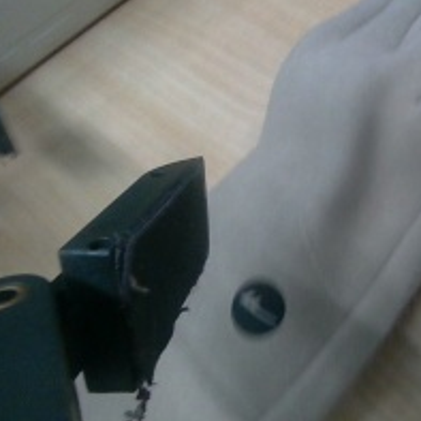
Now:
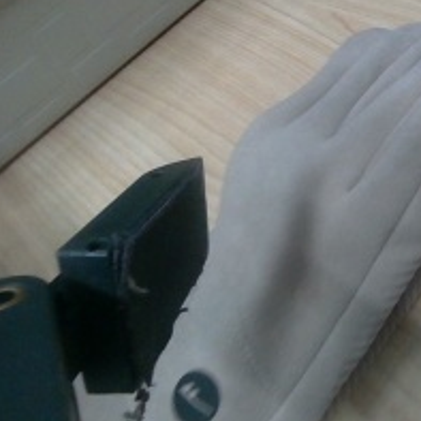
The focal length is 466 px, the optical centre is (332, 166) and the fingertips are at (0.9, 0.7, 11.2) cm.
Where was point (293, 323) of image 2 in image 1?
[358, 235]
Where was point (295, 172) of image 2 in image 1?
[359, 81]
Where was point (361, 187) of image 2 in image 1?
out of view
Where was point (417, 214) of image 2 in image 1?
out of view
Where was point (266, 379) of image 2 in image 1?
[331, 289]
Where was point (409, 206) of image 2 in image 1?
out of view
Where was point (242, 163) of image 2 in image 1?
[293, 77]
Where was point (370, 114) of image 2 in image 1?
out of view
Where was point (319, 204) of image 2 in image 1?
[386, 113]
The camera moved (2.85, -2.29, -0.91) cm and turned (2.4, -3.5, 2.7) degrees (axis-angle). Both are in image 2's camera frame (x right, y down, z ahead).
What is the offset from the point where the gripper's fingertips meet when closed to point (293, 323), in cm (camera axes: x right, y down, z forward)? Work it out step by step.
Same point in image 1: (358, 235)
Lens distortion: small
Without the rotation = (358, 235) rotated by (-2.4, 3.5, -2.7) degrees = (391, 254)
Parallax in x = 391 - 293 = 98 px
Pixels from centre = 391 - 332 = 59 px
Depth = (focal length * move right - pixels from centre * move ahead) / parallax = (466 * 2.85 - 59 * (-0.91)) / 98 = (1328.1 - (-53.69)) / 98 = 1381.79 / 98 = 14.1 cm
Right of the camera = (x - centre x) * depth / focal length = (293 - 332) * 14.1 / 466 = -1.2 cm
Down from the camera = (y - centre y) * depth / focal length = (323 - 166) * 14.1 / 466 = 4.8 cm
From the fingertips = (right, down, depth) - fingertips = (-1.2, 4.8, 14.1) - (0.9, 0.7, 11.2) = (-2.1, 4.1, 2.9) cm
Between the fingers? no
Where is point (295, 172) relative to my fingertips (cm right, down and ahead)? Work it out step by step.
Same point in image 1: (359, 81)
Lens distortion: small
Without the rotation = (359, 81) rotated by (-2.4, 3.5, -2.7) degrees = (384, 99)
Parallax in x = 384 - 295 = 89 px
Pixels from centre = 384 - 332 = 52 px
Depth = (focal length * move right - pixels from centre * move ahead) / parallax = (466 * 2.85 - 52 * (-0.91)) / 89 = (1328.1 - (-47.32)) / 89 = 1375.42 / 89 = 15.5 cm
Right of the camera = (x - centre x) * depth / focal length = (295 - 332) * 15.5 / 466 = -1.2 cm
Down from the camera = (y - centre y) * depth / focal length = (172 - 166) * 15.5 / 466 = 0.2 cm
From the fingertips = (right, down, depth) - fingertips = (-1.2, 0.2, 15.5) - (0.9, 0.7, 11.2) = (-2.1, -0.5, 4.3) cm
Between the fingers? no
